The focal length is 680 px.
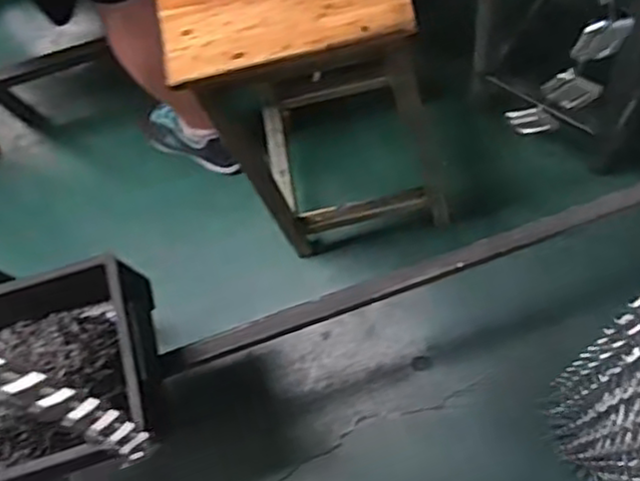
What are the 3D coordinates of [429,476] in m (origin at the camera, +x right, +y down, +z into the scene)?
(0.199, 0.428, 1.212)

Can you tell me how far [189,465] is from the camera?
4.362 ft

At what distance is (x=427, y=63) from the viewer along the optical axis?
4.549ft

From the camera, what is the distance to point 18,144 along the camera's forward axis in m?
1.665

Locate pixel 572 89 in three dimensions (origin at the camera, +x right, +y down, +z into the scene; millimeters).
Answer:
(192, -115, 497)

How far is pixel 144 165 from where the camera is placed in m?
1.660

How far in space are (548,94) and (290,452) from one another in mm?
981

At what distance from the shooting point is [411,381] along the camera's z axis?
128.3cm

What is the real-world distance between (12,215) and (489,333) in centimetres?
104.6

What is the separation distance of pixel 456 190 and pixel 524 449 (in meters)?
0.565

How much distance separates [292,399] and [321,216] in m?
0.355

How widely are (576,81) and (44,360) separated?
0.747m

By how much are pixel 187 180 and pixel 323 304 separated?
69.8cm

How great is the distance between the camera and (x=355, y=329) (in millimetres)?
1344

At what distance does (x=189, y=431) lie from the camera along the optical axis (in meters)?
1.340

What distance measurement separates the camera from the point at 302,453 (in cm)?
130.9

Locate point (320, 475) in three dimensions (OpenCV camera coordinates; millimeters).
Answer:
(6, 437, 1281)

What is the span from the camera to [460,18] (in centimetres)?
135.0
